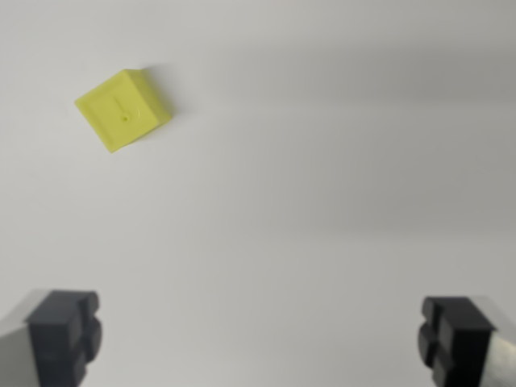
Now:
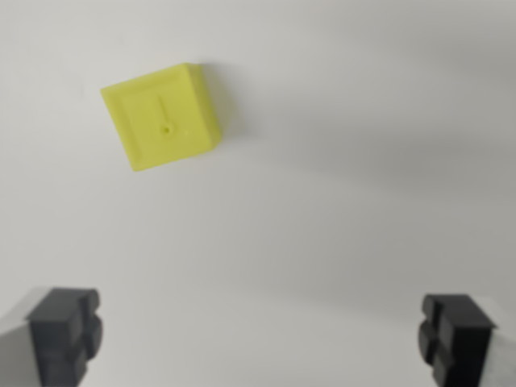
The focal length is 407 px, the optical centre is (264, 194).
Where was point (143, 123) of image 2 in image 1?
[108, 118]
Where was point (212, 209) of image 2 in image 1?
[180, 173]
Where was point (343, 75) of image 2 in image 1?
[244, 50]
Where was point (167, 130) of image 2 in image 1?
[125, 118]
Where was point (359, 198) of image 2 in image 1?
[285, 138]
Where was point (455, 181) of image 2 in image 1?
[350, 107]
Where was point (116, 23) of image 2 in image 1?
[76, 56]
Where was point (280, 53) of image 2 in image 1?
[196, 46]
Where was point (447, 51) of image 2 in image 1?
[314, 13]
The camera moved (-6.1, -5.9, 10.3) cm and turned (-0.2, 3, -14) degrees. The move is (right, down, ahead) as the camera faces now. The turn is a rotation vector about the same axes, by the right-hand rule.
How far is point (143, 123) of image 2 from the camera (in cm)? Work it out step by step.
Same point in image 1: (108, 118)
Lens distortion: small
Corrected for the turn = (108, 118) rotated by (0.2, -3, 14) degrees = (107, 76)
Parallax in y = 76 - 123 = -47 px
Pixels from centre = 76 - 194 = -118 px
Depth = (focal length * move down - pixels from centre * move ahead) / parallax = (407 * (-5.9) - (-118) * 10.3) / (-47) = (-2401.3 - (-1215.4)) / (-47) = -1185.9 / (-47) = 25.2 cm
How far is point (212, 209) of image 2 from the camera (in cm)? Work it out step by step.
Same point in image 1: (180, 173)
Lens distortion: small
Corrected for the turn = (180, 173) rotated by (0.2, -3, 14) degrees = (166, 149)
Parallax in y = 149 - 209 = -60 px
Pixels from centre = 149 - 194 = -45 px
Depth = (focal length * move down - pixels from centre * move ahead) / parallax = (407 * (-5.9) - (-45) * 10.3) / (-60) = (-2401.3 - (-463.5)) / (-60) = -1937.8 / (-60) = 32.3 cm
